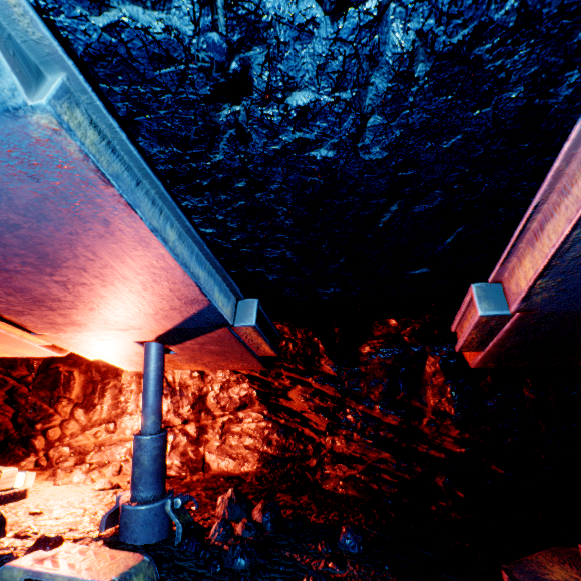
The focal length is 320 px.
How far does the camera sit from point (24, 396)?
5568mm

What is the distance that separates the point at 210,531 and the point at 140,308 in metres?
1.85

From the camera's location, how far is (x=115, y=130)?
117 cm

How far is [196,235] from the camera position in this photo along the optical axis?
1.70 meters

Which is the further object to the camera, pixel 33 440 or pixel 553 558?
pixel 33 440

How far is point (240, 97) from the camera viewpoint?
1.23m

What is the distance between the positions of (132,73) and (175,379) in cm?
451

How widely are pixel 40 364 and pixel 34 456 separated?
162 centimetres

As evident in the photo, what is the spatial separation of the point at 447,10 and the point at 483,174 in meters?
0.68

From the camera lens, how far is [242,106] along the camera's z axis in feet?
4.11

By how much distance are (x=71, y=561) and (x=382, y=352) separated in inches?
140

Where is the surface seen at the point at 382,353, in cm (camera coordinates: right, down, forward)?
(121, 83, 429)

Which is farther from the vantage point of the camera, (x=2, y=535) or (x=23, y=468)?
(x=23, y=468)

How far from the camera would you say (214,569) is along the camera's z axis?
2.00 m

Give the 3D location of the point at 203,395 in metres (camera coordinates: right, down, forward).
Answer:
(-1.32, 1.59, 4.86)

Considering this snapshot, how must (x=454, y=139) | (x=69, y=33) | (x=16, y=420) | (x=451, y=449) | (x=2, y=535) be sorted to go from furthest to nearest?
(x=16, y=420)
(x=451, y=449)
(x=2, y=535)
(x=454, y=139)
(x=69, y=33)

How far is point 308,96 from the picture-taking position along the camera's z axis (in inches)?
48.0

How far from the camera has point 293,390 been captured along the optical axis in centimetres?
467

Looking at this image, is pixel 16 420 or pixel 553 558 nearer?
pixel 553 558

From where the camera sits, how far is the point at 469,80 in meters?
1.11

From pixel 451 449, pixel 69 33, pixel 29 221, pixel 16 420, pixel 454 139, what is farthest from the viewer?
pixel 16 420

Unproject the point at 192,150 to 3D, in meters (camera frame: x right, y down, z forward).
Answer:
(-0.43, -0.61, 1.38)

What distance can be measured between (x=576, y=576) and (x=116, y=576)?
9.37ft
